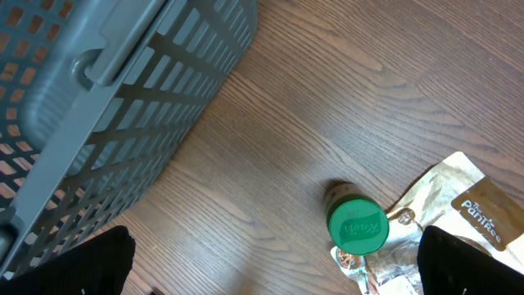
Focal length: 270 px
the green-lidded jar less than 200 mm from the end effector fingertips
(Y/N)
N
